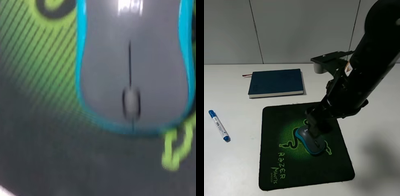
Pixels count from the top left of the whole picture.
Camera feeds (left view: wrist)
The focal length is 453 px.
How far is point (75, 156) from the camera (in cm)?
25.9
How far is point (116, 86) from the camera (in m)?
0.22
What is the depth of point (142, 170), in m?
0.26
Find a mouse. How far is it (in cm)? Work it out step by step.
Location: (134, 42)
Opposite edges: (77, 34), (191, 34)
Apparent size = 191 − 77 = 114 px
Real size ≈ 5.4 cm
Distance from the camera = focal length × real size ÷ apparent size = 453 × 5.4 ÷ 114 = 21.5 cm
